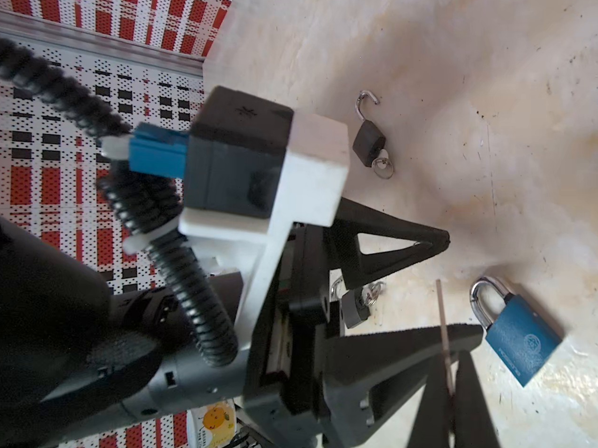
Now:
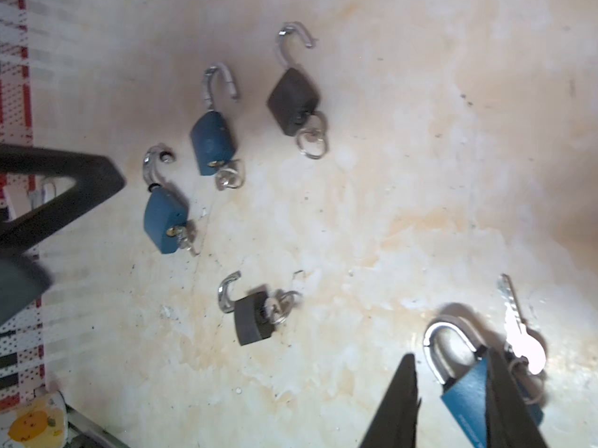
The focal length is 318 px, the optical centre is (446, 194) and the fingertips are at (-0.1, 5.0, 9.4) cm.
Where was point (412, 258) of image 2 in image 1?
[458, 238]
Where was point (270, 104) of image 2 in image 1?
[354, 147]
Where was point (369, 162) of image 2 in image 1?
[422, 174]
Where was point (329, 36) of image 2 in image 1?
[388, 93]
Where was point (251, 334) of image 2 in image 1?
[354, 319]
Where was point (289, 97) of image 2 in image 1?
[366, 140]
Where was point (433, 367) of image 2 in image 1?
[478, 315]
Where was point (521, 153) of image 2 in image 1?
[521, 143]
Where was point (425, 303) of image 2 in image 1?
[469, 271]
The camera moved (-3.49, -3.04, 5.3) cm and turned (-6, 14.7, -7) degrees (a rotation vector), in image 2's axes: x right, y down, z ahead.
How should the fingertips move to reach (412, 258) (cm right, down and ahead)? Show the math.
Same point in image 1: (458, 238)
Lens distortion: small
With the camera's turn undone = (458, 238) rotated by (6, -14.7, 7) degrees = (372, 201)
Disparity in y = 201 - 258 = -57 px
Pixels from centre = 201 - 194 = 7 px
Depth = (focal length * move down - pixels from centre * move ahead) / disparity = (318 * (-3.04) - 7 * 5.3) / (-57) = (-966.72 - 37.1) / (-57) = -1003.82 / (-57) = 17.6 cm
Right of the camera ≈ -1.8 cm
Down from the camera ≈ 3.3 cm
Offset = (right, down, depth) - fingertips = (-1.8, 3.3, 17.6) - (-0.1, 5.0, 9.4) = (-1.7, -1.7, 8.2) cm
Between the fingers? no
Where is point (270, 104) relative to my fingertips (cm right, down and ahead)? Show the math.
Same point in image 1: (354, 147)
Lens distortion: small, but non-square pixels can throw off triangulation
Estimated depth ≈ 21.2 cm
Right of the camera ≈ -11.7 cm
Down from the camera ≈ -5.6 cm
Offset = (right, down, depth) - fingertips = (-11.7, -5.6, 21.2) - (-0.1, 5.0, 9.4) = (-11.6, -10.6, 11.8) cm
Between the fingers? no
